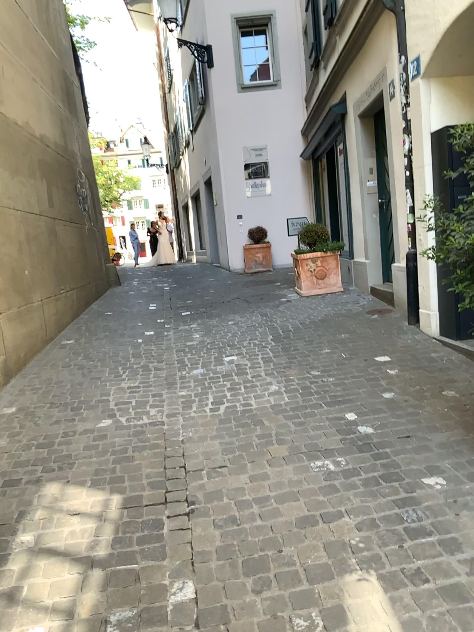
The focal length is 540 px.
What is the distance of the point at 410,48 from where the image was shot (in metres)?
4.41

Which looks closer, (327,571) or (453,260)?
(327,571)

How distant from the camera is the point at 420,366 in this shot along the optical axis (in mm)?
3902

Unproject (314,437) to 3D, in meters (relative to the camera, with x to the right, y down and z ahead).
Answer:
(0.43, 0.68, 2.99)

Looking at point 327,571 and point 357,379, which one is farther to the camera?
point 357,379

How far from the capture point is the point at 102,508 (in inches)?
98.0

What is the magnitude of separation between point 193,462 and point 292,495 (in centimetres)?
64

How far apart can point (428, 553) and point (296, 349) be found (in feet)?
9.10

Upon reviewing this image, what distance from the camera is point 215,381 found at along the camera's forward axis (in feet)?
13.3

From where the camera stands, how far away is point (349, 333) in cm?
498

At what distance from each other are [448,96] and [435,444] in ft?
9.97

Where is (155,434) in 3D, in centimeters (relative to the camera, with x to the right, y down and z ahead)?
(-49, 72, 325)

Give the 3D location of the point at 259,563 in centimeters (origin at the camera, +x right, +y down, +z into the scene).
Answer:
(8, 94, 204)

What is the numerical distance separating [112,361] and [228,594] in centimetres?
317

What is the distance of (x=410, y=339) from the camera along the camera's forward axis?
460 centimetres

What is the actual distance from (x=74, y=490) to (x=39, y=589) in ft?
2.24

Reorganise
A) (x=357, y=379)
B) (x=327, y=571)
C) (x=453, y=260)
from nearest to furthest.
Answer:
(x=327, y=571)
(x=453, y=260)
(x=357, y=379)

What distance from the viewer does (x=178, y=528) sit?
2.31m

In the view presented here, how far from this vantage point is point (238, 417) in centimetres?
338

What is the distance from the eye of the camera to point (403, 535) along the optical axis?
2.08 metres

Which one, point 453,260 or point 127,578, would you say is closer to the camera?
point 127,578

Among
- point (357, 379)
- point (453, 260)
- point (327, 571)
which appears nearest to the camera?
point (327, 571)

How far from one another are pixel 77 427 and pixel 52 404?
53 cm
